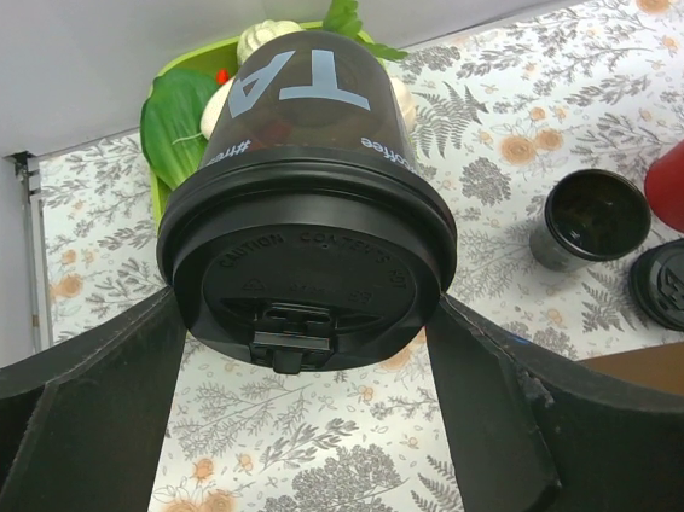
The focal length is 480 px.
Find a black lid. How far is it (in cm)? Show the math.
Location: (667, 275)
Opposite edges: (668, 243), (668, 327)
Size in pixels = 327 - 243 = 84 px
Real size ≈ 8.6 cm
Depth = focal length * real size / size in pixels = 480 * 8.6 / 84 = 49.1 cm
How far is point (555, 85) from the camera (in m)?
0.597
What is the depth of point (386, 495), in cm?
47.0
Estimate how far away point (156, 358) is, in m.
0.118
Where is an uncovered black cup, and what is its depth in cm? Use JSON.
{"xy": [595, 220], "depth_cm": 48.3}
